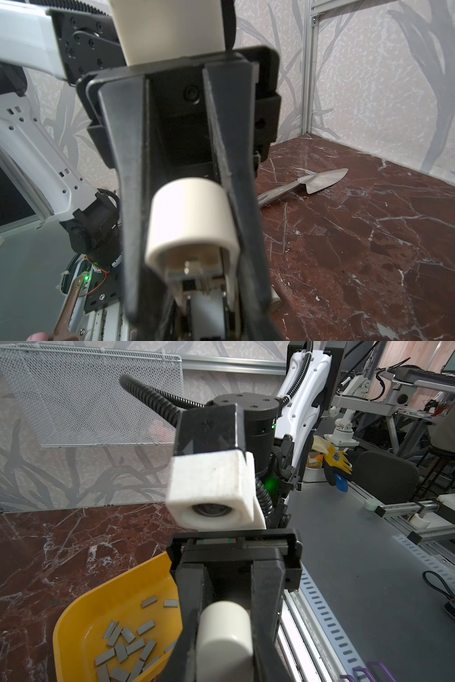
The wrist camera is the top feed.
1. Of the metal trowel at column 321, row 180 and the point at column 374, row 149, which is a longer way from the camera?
The point at column 374, row 149
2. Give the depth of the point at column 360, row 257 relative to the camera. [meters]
Approximately 0.361 meters
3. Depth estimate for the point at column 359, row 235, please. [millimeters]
Approximately 396 millimeters
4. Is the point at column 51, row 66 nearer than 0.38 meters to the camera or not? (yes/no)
Yes
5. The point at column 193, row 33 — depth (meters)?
Approximately 0.091 meters
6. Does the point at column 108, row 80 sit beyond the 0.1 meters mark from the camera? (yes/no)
No
